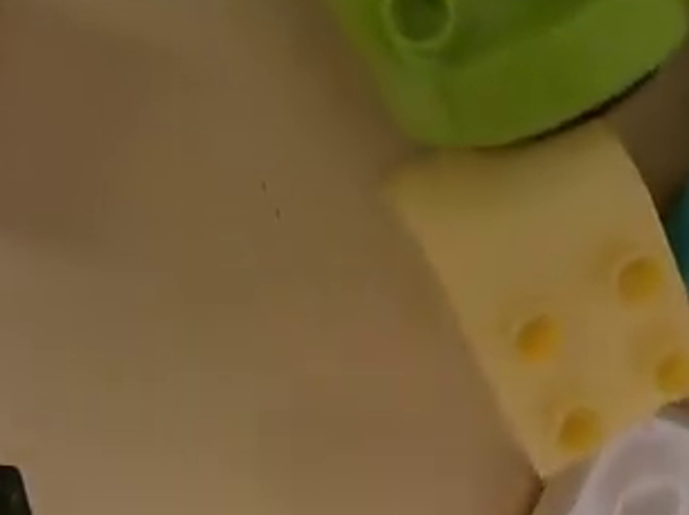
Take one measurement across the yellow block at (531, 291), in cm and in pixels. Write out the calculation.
Real size ≈ 3.2 cm
Edge pixels: (459, 330), (660, 224)
Apparent size = √((660 − 459)² + (330 − 224)²) = 227 px
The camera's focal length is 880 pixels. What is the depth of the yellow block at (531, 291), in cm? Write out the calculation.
Depth = focal length × real size ÷ apparent size = 880 × 3.2 ÷ 227 = 12.4 cm
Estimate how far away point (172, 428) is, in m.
0.132
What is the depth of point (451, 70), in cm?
10.8
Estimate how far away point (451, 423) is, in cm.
14.6
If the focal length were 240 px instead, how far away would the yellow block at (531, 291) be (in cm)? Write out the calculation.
Depth = focal length × real size ÷ apparent size = 240 × 3.2 ÷ 227 = 3.4 cm
